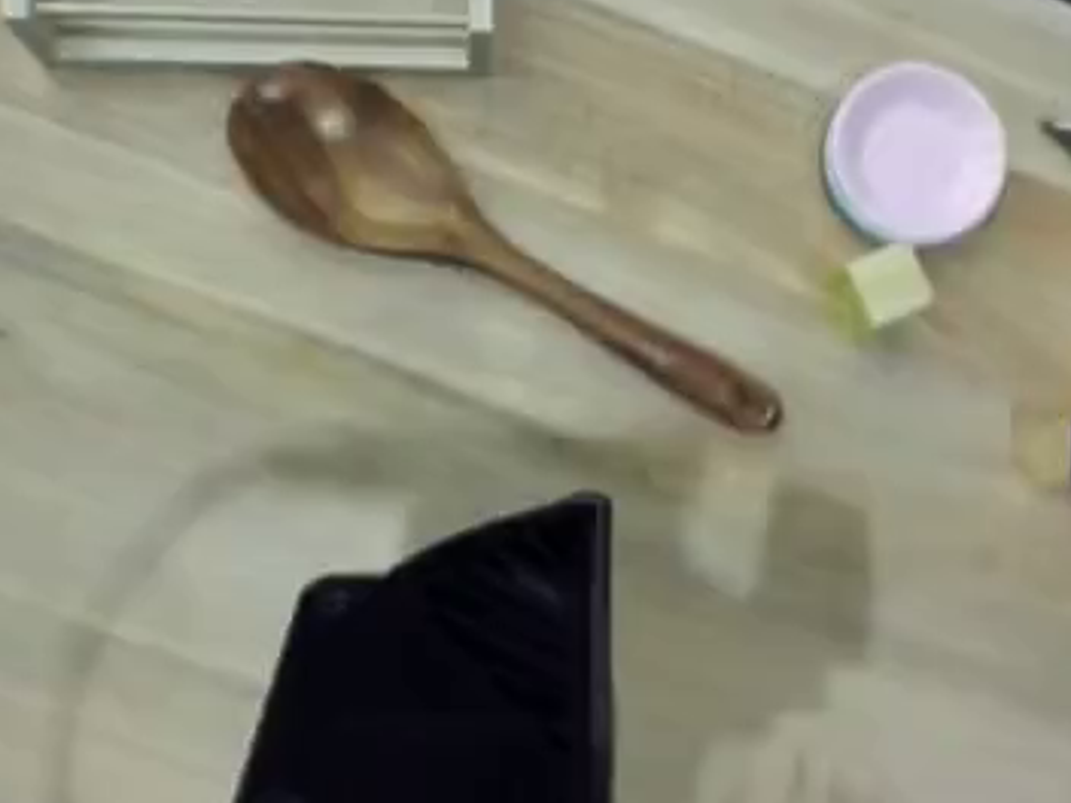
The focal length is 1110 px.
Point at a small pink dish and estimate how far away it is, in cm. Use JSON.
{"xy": [914, 144], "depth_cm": 50.0}
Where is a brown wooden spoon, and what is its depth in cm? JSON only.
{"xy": [339, 156], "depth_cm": 45.3}
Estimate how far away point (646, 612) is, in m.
0.464
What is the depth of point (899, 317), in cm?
46.6
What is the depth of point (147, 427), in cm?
44.7
